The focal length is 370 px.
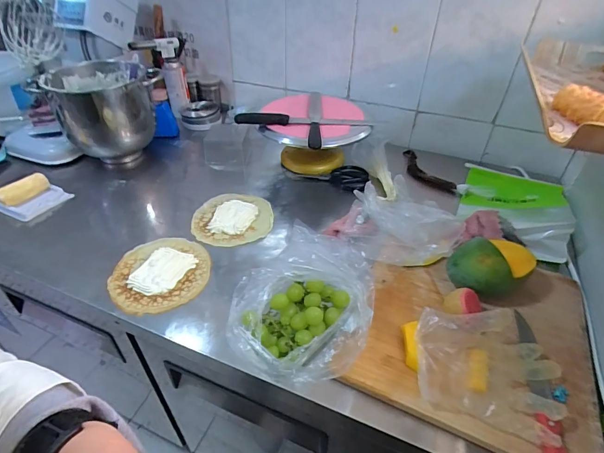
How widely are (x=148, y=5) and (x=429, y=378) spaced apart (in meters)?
1.14

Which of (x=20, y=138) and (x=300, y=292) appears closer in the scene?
(x=300, y=292)

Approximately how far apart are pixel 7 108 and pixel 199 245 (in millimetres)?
824

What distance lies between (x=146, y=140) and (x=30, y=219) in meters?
0.31

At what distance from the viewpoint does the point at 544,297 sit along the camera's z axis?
0.62m

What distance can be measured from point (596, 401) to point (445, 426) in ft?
0.68

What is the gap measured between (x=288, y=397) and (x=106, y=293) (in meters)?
0.36

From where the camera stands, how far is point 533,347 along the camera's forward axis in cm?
52.0

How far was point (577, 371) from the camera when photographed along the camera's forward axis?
0.52m

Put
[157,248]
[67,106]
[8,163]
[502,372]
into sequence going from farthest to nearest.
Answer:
1. [8,163]
2. [67,106]
3. [157,248]
4. [502,372]

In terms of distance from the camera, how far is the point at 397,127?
100.0cm

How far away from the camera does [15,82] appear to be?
1.01 m

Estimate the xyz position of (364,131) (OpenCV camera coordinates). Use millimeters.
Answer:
(147, -223, 860)

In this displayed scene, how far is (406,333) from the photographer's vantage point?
0.54 metres

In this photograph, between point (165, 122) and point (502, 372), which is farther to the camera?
point (165, 122)

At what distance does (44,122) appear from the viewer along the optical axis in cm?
93.0

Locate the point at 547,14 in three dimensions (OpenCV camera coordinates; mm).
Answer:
(518, -447, 772)

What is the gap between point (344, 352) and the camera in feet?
1.68

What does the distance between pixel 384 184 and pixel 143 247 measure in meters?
0.55

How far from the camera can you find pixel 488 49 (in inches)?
33.20

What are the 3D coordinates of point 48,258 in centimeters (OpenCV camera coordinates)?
(-47.4, 6.0, 68.6)

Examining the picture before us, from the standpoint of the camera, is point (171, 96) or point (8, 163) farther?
point (171, 96)

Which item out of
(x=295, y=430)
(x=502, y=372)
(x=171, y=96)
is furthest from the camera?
(x=171, y=96)
